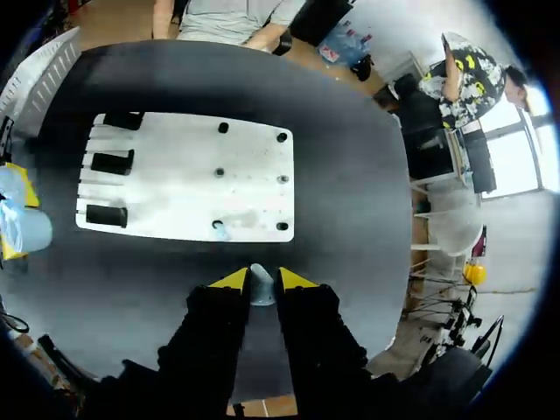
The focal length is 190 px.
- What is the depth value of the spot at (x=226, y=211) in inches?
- 8.5 in
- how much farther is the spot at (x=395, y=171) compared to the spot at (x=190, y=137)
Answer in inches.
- 6.4 in
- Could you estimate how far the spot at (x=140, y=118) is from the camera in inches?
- 6.4 in
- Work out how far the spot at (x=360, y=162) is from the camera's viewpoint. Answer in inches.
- 12.5 in
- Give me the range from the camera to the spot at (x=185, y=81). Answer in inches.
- 8.4 in
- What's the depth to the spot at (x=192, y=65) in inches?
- 8.6 in
